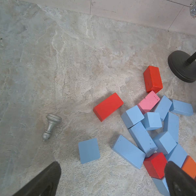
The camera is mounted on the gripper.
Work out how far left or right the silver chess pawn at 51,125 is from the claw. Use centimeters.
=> 10.1 centimeters left, approximately.
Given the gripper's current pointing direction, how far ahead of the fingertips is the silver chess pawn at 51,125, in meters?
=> About 0.081 meters along the axis.
